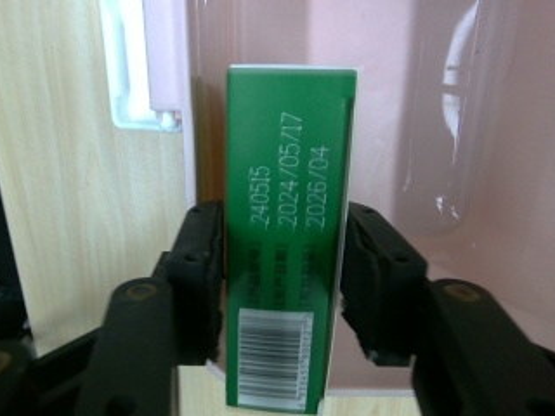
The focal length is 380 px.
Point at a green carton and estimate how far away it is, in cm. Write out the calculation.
Location: (287, 234)
Edges: (228, 237), (343, 241)
Apparent span = √((343 - 228)² + (241 - 237)²) = 115 px
Real span ≈ 2.7 cm
Distance from the camera = focal length · real span / apparent span = 380 · 2.7 / 115 = 8.9 cm
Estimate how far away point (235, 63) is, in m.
0.21
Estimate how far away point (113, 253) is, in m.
0.25
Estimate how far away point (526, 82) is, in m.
0.20
